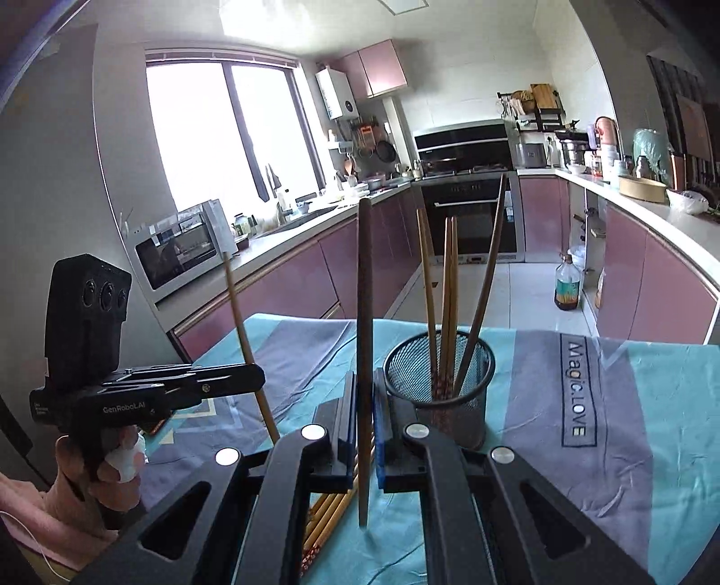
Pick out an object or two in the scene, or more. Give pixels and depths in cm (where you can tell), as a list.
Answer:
- dark chopstick (363,315)
- black mesh cup (469,418)
- microwave (184,243): 79.1 cm

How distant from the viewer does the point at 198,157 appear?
1.233 meters

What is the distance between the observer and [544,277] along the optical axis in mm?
1775

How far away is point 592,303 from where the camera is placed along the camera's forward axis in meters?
1.175

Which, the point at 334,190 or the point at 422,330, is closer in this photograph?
the point at 422,330

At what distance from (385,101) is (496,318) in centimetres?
234.6

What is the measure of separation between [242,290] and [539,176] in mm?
2146

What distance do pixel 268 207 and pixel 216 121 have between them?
2.490 ft

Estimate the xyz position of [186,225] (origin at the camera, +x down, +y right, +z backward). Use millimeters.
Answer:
(-296, -609, -780)

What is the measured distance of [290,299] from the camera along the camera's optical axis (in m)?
1.019

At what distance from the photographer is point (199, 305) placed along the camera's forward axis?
0.694m

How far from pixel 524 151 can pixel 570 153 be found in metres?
0.495

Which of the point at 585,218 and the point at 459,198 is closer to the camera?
the point at 585,218

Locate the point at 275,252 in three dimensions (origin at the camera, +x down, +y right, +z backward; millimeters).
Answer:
(-213, -313, -946)

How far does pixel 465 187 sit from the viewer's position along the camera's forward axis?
197.2 cm

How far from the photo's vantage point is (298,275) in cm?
105.6

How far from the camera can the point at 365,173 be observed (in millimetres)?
2454

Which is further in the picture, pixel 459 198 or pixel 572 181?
pixel 459 198
